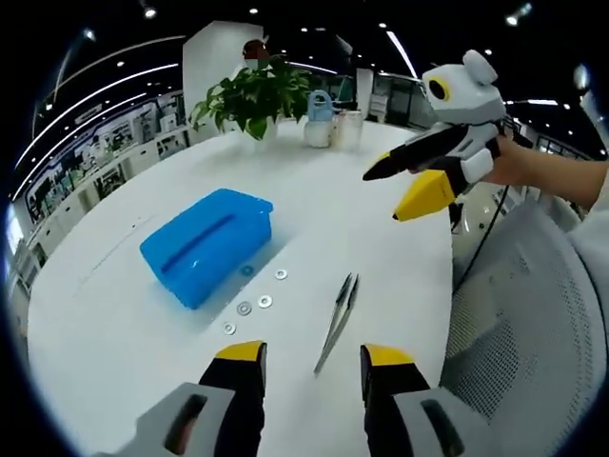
Of the tweezers at <338, 308> and point <341, 96>, the one with the larger depth is point <341, 96>.
The actual distance between the tweezers at <338, 308> and the washers at <245, 307> is close to 0.106 m.
Of the washers at <245, 307> and the container at <205, 243>, the shallower in depth is the washers.
Point <338, 405> is at a depth of 0.136 m.
